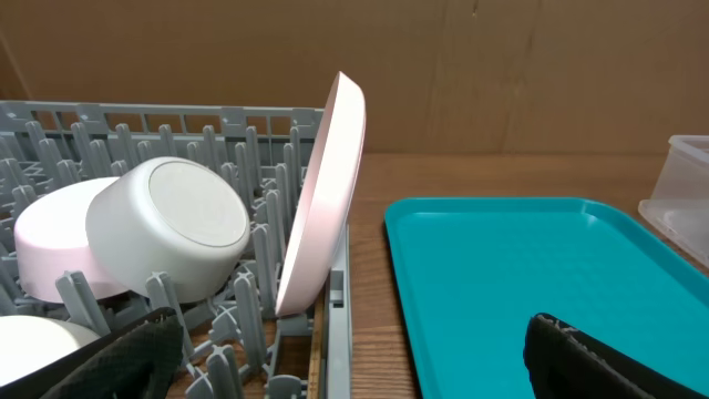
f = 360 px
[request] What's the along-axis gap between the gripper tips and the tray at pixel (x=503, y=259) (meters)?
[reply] roughly 0.245 m
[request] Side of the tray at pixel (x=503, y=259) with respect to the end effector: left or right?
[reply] right
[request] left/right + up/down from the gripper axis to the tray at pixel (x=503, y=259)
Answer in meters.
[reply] 0.157 m right and 0.152 m down
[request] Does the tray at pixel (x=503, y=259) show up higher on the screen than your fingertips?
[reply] yes
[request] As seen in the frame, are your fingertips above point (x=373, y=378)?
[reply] yes
